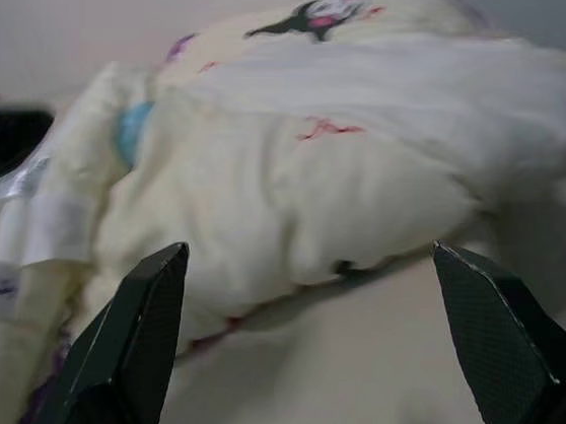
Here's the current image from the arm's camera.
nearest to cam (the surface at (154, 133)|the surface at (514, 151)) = the surface at (514, 151)
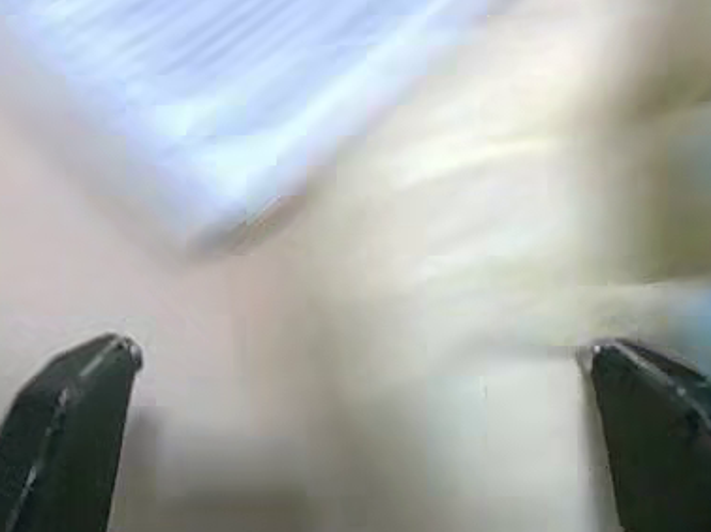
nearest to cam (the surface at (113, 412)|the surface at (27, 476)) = the surface at (27, 476)
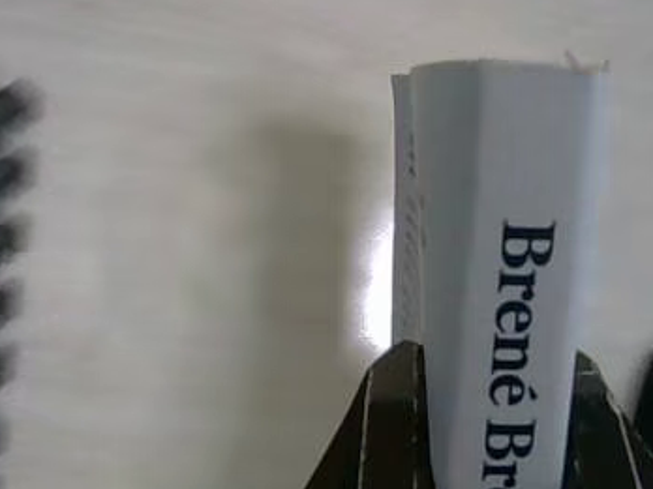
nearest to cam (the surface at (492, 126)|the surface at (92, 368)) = the surface at (492, 126)
